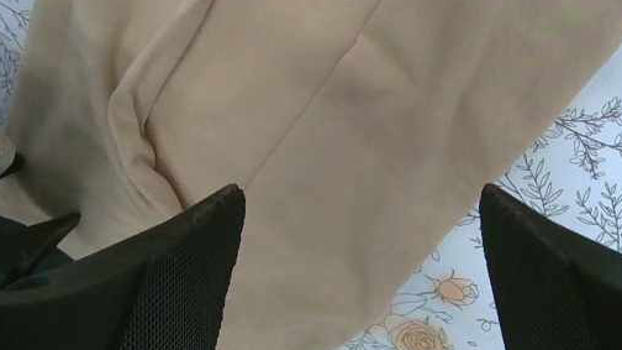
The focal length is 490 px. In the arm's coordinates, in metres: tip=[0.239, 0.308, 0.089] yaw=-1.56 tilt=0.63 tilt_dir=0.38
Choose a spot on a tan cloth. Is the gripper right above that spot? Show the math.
Tan cloth: at (335, 21)
Where the gripper would land: (403, 129)
Error right in the picture ≈ -0.031 m
Error up in the picture ≈ 0.046 m
Picture right, in the arm's axes = (cos(yaw), sin(yaw)) = (cos(-1.56), sin(-1.56)) = (0.011, -1.000)
Picture up, in the arm's axes = (-sin(yaw), cos(yaw)) = (1.000, 0.011)
Move = error right × picture right + error up × picture up = -0.031 × (0.011, -1.000) + 0.046 × (1.000, 0.011) = (0.046, 0.032) m
Target = tip + move = (0.239, 0.308) + (0.046, 0.032) = (0.285, 0.340) m
Length of the move = √(0.046² + 0.032²) = 0.056 m
Lined up (within 0.02 m)? 0.056 ≥ 0.02, so no
